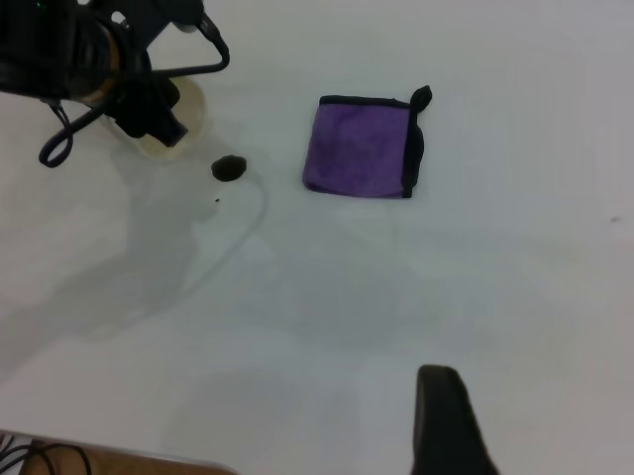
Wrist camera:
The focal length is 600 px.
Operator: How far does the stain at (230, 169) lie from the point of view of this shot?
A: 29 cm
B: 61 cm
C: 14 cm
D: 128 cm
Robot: B
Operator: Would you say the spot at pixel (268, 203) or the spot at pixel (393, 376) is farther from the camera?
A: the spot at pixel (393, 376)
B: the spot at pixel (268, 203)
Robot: B
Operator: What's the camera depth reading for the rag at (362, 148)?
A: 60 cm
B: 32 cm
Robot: A
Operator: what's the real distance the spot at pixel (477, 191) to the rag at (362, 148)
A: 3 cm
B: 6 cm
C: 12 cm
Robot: C
